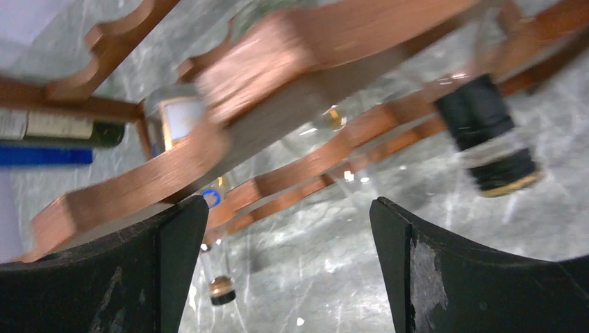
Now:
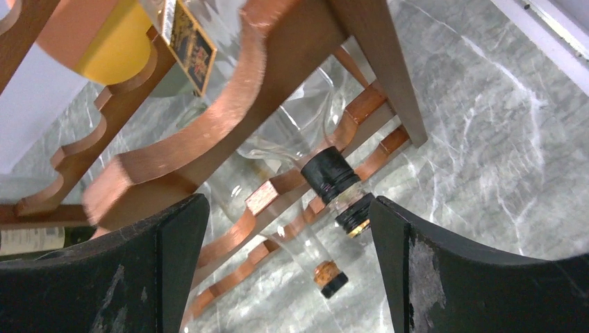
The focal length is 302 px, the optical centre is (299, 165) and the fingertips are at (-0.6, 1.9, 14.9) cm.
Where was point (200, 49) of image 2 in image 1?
out of view
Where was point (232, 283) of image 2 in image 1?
[274, 209]
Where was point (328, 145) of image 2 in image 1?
[479, 71]
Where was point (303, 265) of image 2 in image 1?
[355, 203]
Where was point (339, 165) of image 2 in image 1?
[495, 102]
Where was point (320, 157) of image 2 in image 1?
[468, 89]
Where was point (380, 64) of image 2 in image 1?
out of view
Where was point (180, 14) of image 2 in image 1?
out of view
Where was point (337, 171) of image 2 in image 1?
[492, 108]
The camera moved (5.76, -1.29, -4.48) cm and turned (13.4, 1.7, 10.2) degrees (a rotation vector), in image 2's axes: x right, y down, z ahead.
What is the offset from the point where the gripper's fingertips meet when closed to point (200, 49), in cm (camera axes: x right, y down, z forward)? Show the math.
In image 1: out of view, so can't triangulate
Depth ≈ 20.5 cm
Right of the camera = (x − centre x) × depth ÷ focal length = (200 − 299) × 20.5 ÷ 302 = -6.7 cm
Down from the camera = (y − centre y) × depth ÷ focal length = (49 − 165) × 20.5 ÷ 302 = -7.9 cm
Offset = (right, down, depth) − fingertips = (-6.7, -7.9, 20.5) − (-0.6, 1.9, 14.9) = (-6.1, -9.8, 5.6) cm
Would closing now pinch that exact spot? no
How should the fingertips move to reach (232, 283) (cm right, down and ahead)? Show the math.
In image 1: (274, 209)
Lens distortion: small
Without the rotation = (274, 209) rotated by (-13.4, -1.7, -10.2) degrees = (278, 290)
Disparity in x = 278 − 232 = 46 px
Pixels from centre = 278 − 299 = -21 px
Depth = (focal length × move right − pixels from centre × move ahead) ÷ disparity = (302 × 5.76 − (-21) × (-4.48)) ÷ 46 = (1739.52 − 94.08) ÷ 46 = 1645.44 ÷ 46 = 35.8 cm
Right of the camera ≈ -8.1 cm
Down from the camera ≈ 14.2 cm
Offset = (right, down, depth) − fingertips = (-8.1, 14.2, 35.8) − (-0.6, 1.9, 14.9) = (-7.5, 12.3, 20.9) cm
Would closing now pinch that exact spot? no
